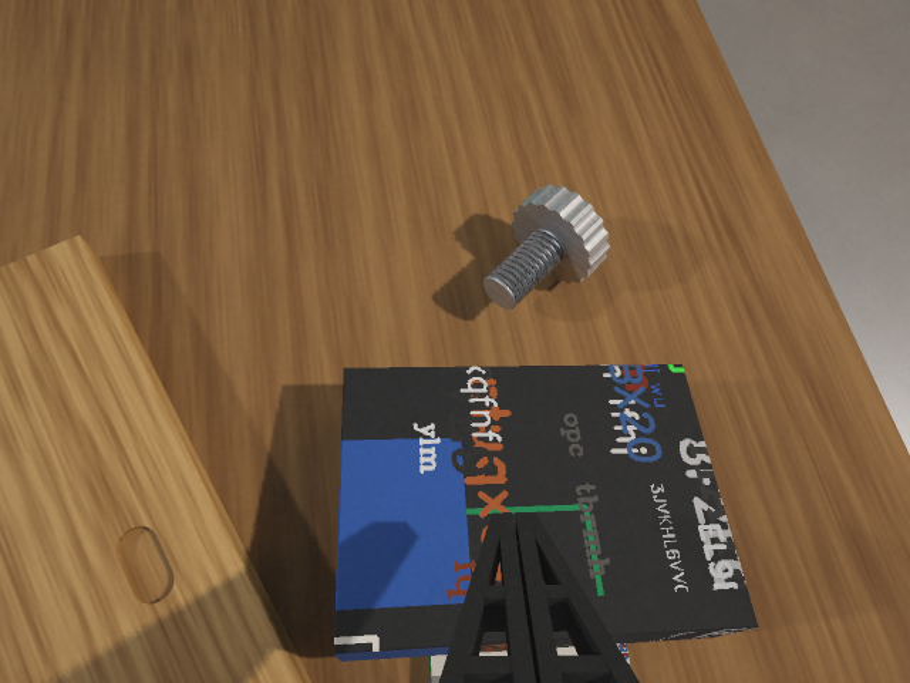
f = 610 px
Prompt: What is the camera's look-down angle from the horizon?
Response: 66°

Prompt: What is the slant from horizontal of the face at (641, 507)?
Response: 8°

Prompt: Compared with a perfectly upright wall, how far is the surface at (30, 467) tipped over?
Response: 90°

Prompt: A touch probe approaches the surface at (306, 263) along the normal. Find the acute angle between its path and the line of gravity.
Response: 0°

